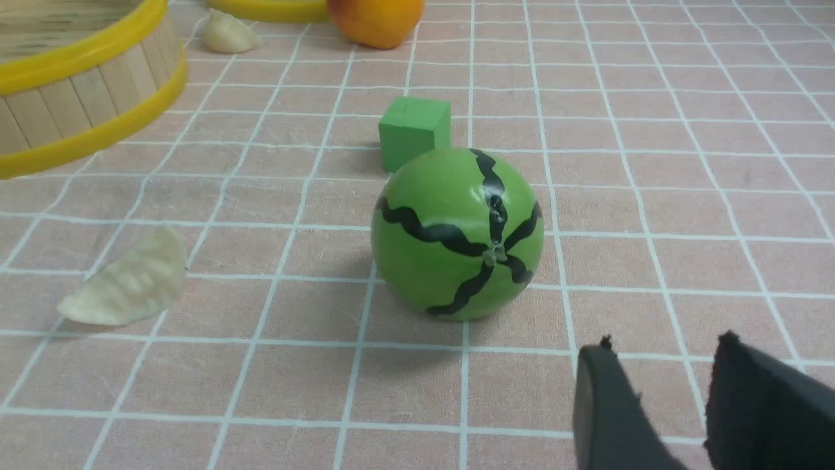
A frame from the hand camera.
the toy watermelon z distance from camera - 22.4cm
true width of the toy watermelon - 7.1cm
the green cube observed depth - 33.7cm
